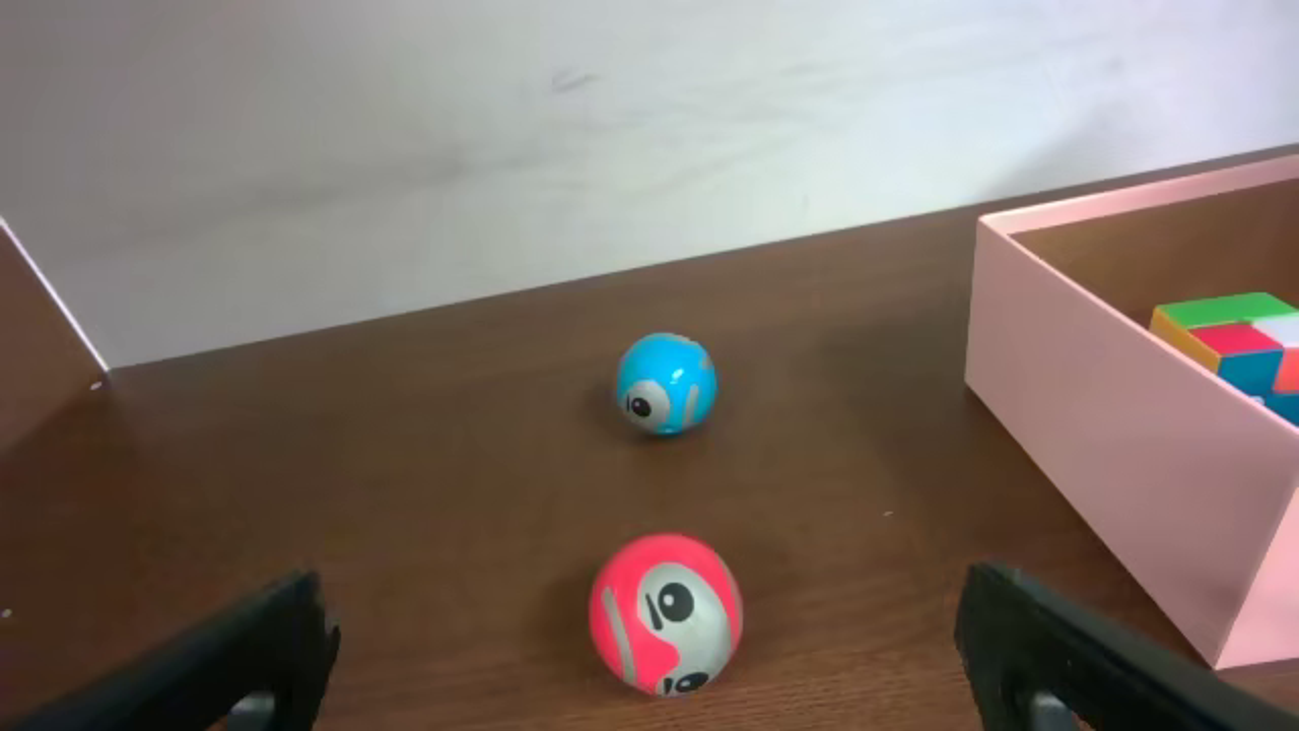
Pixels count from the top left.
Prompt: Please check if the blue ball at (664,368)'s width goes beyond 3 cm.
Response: yes

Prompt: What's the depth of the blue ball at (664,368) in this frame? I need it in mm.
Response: roughly 370 mm

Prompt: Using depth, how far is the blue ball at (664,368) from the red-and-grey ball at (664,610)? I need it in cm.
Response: roughly 16 cm

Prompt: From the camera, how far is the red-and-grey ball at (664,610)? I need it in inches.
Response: roughly 9 in

